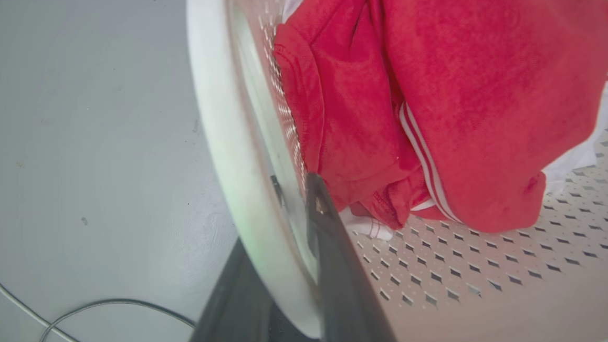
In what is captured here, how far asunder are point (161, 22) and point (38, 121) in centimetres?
26.3

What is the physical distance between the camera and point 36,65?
1.288 feet

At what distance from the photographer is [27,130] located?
400 mm

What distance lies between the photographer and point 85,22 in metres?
0.39

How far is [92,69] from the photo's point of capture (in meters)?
0.40

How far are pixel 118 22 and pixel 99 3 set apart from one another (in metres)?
0.05

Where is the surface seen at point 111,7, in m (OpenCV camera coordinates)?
(-0.310, -0.264, 0.389)

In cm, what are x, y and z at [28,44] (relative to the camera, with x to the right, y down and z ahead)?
(-45.6, -20.8, 38.8)

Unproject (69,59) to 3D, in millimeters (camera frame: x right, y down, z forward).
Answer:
(-381, -182, 393)

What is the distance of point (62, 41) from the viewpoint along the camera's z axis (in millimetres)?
391

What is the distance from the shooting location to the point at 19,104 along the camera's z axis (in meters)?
0.40

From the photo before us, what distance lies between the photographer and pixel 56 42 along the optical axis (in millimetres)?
391

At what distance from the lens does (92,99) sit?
0.40 m

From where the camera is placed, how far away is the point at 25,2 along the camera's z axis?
38.1 centimetres
